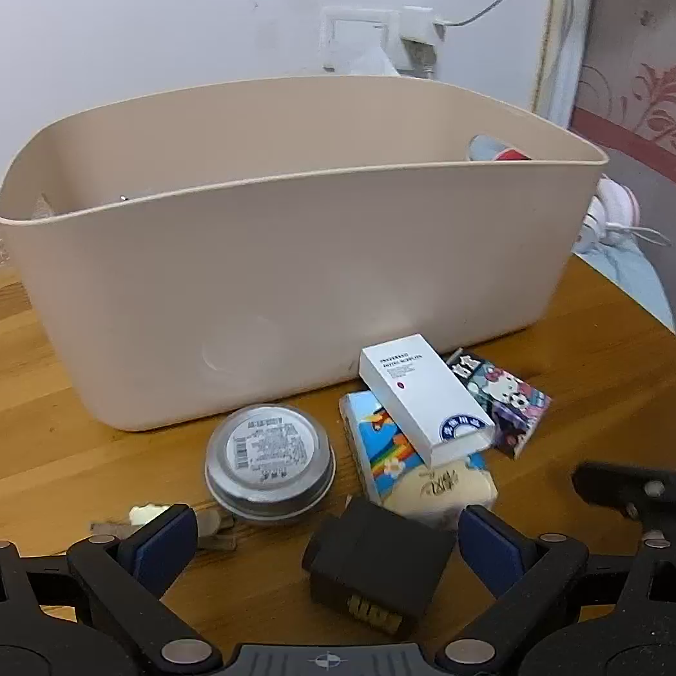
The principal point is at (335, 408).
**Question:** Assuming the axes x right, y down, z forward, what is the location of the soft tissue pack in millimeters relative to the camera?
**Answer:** 21, 21, 189

